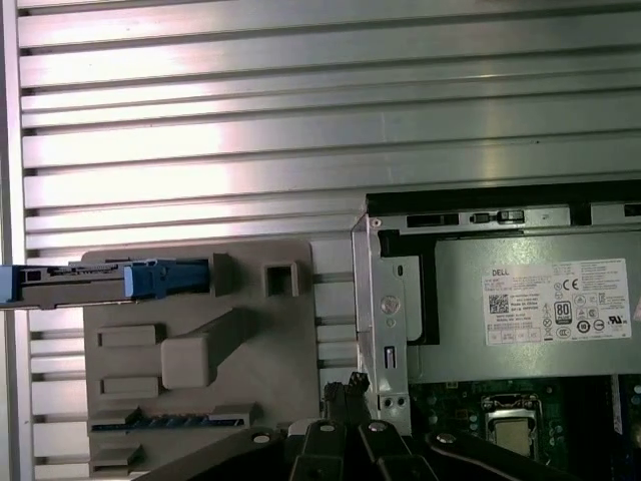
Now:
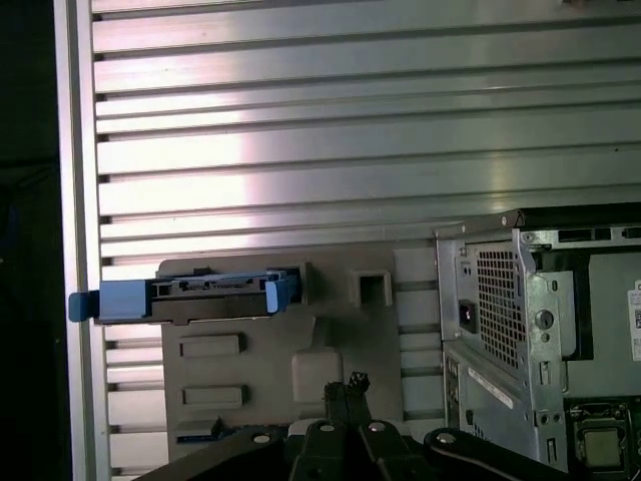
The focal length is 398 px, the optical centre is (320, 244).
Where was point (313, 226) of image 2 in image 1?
[233, 219]
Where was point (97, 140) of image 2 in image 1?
[23, 134]
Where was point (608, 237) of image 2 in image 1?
[456, 223]
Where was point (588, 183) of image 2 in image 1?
[506, 176]
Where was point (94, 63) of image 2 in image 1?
[20, 58]
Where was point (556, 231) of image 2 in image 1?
[404, 217]
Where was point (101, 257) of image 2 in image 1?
[27, 249]
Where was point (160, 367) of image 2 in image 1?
[83, 357]
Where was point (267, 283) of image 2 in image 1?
[126, 268]
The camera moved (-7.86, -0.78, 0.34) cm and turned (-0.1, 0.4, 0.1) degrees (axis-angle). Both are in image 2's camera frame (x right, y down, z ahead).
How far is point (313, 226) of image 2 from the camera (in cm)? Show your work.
Match in image 1: (233, 219)
Lens distortion: small
Without the rotation = (233, 219) rotated by (0.1, -0.4, -0.1) degrees = (230, 218)
Shift in x = 230 - 313 = -83 px
Pixels from centre = 230 - 320 = -90 px
Depth = (focal length * move right - pixels from centre * move ahead) / shift = (398 * (-7.86) - (-90) * 0.34) / (-83) = (-3128.28 - (-30.6)) / (-83) = -3097.68 / (-83) = 37.3 cm
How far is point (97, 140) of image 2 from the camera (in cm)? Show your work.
Match in image 1: (23, 134)
Lens distortion: small
Without the rotation = (23, 134) rotated by (0.1, -0.4, -0.1) degrees = (18, 133)
Shift in x = 18 - 97 = -79 px
Pixels from centre = 18 - 320 = -302 px
Depth = (focal length * move right - pixels from centre * move ahead) / shift = (398 * (-7.86) - (-302) * 0.34) / (-79) = (-3128.28 - (-102.68)) / (-79) = -3025.6 / (-79) = 38.3 cm
